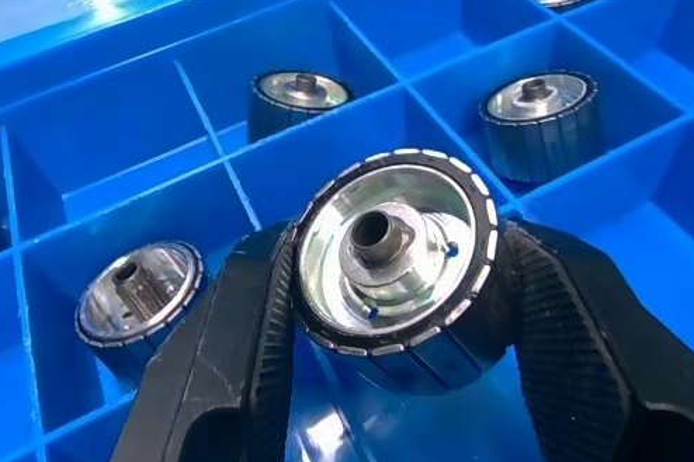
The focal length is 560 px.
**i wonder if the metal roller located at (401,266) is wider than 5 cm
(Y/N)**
N

